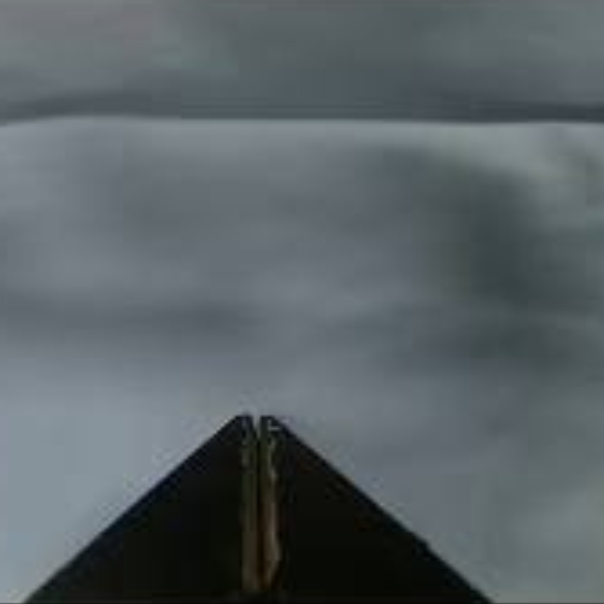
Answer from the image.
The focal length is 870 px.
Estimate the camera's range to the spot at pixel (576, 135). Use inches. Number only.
13.0
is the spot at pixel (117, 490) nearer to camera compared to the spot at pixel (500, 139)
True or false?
true
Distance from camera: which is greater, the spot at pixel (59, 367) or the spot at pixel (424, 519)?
spot at pixel (424, 519)
